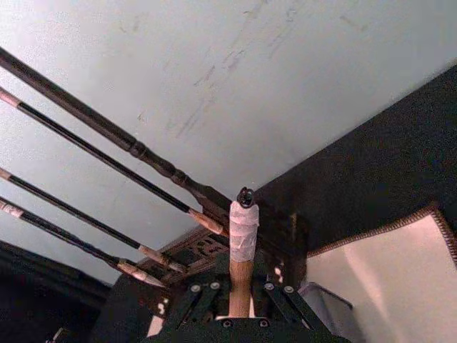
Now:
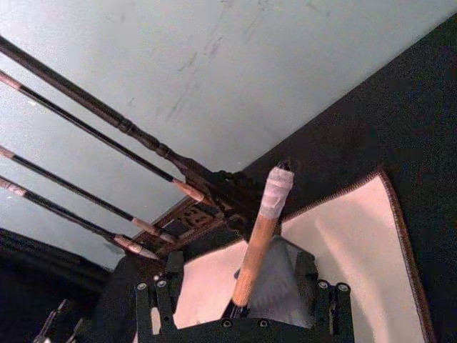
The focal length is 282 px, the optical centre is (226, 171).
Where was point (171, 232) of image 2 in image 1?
[180, 261]
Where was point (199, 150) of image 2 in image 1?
[211, 168]
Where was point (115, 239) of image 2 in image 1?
[118, 265]
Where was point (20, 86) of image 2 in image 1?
[19, 102]
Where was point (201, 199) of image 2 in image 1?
[220, 232]
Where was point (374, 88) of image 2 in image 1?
[412, 110]
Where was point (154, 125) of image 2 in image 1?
[164, 141]
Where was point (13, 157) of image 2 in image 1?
[9, 178]
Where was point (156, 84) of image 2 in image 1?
[168, 99]
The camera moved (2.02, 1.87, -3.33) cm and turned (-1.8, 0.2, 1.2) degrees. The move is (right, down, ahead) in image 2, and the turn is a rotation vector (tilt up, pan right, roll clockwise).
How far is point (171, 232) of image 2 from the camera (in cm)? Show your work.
Match in image 1: (180, 261)
Lens distortion: small
With the camera's turn undone = (180, 261) rotated by (1.8, -0.2, -1.2) degrees = (181, 252)
Parallax in y = 252 - 232 = 20 px
Pixels from centre = 252 - 171 = 81 px
Depth = (focal length · move down - pixels from centre · move ahead) / parallax = (282 · 1.87 - 81 · (-3.33)) / 20 = (527.34 - (-269.73)) / 20 = 797.07 / 20 = 39.9 cm
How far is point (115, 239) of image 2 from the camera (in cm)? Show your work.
Match in image 1: (118, 265)
Lens distortion: small
With the camera's turn undone = (118, 265) rotated by (1.8, -0.2, -1.2) degrees = (120, 258)
Parallax in y = 258 - 239 = 19 px
Pixels from centre = 258 - 171 = 87 px
Depth = (focal length · move down - pixels from centre · move ahead) / parallax = (282 · 1.87 - 87 · (-3.33)) / 19 = (527.34 - (-289.71)) / 19 = 817.05 / 19 = 43.0 cm
